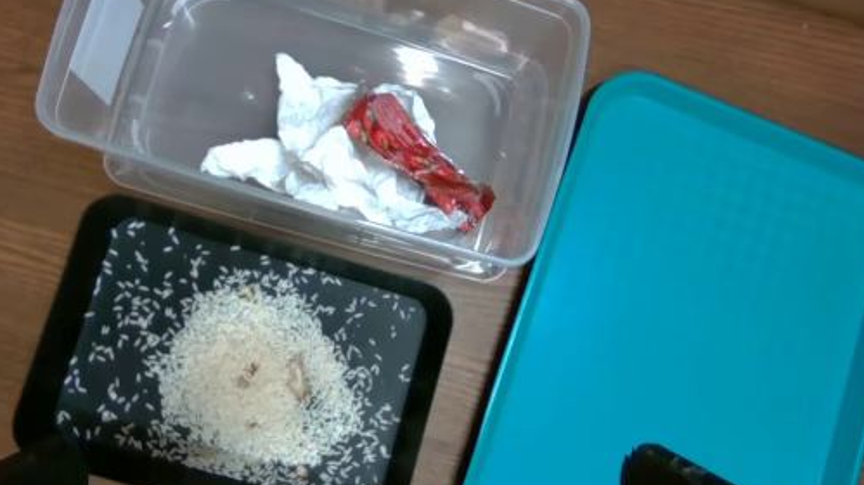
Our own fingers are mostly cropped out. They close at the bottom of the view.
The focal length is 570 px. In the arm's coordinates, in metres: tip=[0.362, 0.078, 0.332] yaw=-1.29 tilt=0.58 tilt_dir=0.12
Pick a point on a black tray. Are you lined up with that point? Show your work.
Black tray: at (118, 463)
Where the gripper would land: (307, 359)
Error right in the image: about -0.136 m
Error up in the image: about -0.076 m
Image right, in the arm's axes = (cos(yaw), sin(yaw)) = (cos(-1.29), sin(-1.29)) = (0.277, -0.961)
Image up, in the arm's axes = (-sin(yaw), cos(yaw)) = (0.961, 0.277)
Move = error right * image right + error up * image up = -0.136 * (0.277, -0.961) + (-0.076) * (0.961, 0.277) = (-0.111, 0.110) m
Goal = tip + move = (0.362, 0.078) + (-0.111, 0.110) = (0.251, 0.188) m
Distance to move = sqrt((-0.111)^2 + 0.110^2) = 0.156 m
Lined up (within 0.02 m)? 0.156 >= 0.02, so no
